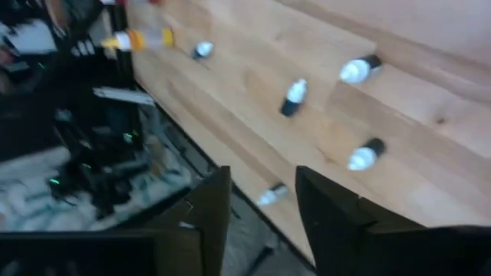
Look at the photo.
Side to side, the width of the white cap @ (364, 156) is about 0.025 metres.
